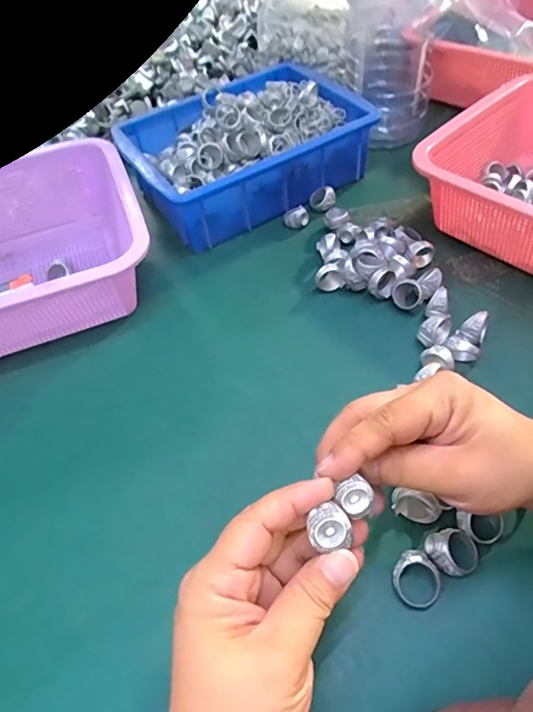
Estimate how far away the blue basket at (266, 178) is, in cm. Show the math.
Edges: (146, 198), (362, 98)
Real size ≈ 26.2 cm
Size in pixels = √((362 - 146)² + (198 - 98)²) = 238 px
Focal length ≈ 480 px
Distance = focal length · real size / size in pixels = 480 · 26.2 / 238 = 52.8 cm
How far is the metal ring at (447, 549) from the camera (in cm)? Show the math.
Edges: (424, 551), (478, 551)
Real size ≈ 3.2 cm
Size in pixels = 478 - 424 = 54 px
Distance = focal length · real size / size in pixels = 480 · 3.2 / 54 = 28.4 cm
